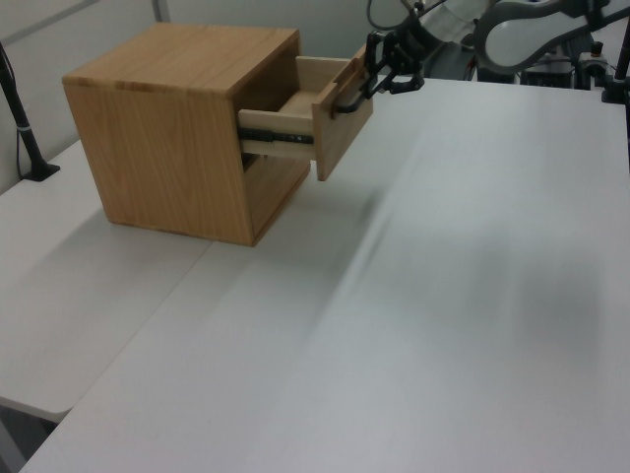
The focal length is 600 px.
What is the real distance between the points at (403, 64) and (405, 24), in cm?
6.9
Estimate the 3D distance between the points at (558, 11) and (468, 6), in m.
0.153
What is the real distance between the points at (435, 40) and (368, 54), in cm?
12.5
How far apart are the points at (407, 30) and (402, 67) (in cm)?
7.0
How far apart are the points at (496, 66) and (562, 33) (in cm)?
9.6
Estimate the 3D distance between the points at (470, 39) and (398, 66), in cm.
12.6
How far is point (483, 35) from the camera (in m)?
0.860
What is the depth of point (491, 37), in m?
0.850
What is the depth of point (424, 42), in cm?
98.2
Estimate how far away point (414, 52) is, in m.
0.999
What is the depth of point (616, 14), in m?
0.800
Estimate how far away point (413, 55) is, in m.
1.004
